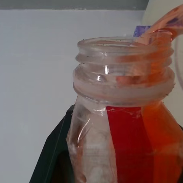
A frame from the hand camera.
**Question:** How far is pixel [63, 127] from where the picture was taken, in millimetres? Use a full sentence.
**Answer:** In camera coordinates, pixel [63, 127] has a depth of 74 mm.

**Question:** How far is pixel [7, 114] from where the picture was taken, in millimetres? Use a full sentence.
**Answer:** In camera coordinates, pixel [7, 114] has a depth of 521 mm.

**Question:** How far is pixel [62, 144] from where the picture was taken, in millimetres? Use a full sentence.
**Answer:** In camera coordinates, pixel [62, 144] has a depth of 66 mm.

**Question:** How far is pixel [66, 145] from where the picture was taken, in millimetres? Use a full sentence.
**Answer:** In camera coordinates, pixel [66, 145] has a depth of 65 mm.

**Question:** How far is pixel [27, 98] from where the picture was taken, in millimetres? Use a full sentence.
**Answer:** In camera coordinates, pixel [27, 98] has a depth of 543 mm.

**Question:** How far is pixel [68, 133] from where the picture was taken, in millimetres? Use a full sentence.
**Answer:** In camera coordinates, pixel [68, 133] has a depth of 70 mm.

